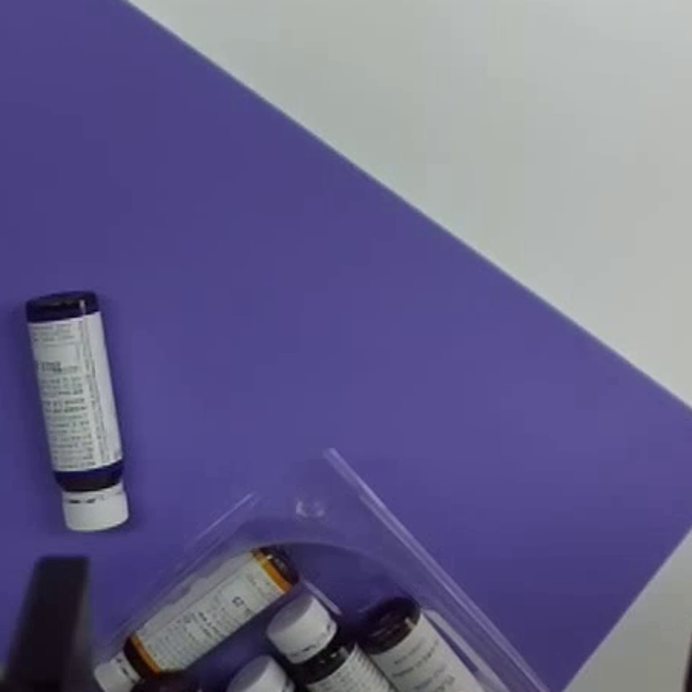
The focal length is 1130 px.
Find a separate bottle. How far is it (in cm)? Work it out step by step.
Pixel: (75, 401)
Opposite edges: (59, 295), (99, 531)
Apparent size = sqrt((99 - 59)^2 + (531 - 295)^2) = 239 px
Actual size: about 7.9 cm
Distance = focal length * actual size / apparent size = 1130 * 7.9 / 239 = 37.4 cm
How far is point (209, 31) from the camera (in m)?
0.36
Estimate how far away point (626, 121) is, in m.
0.37
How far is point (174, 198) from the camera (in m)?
0.37
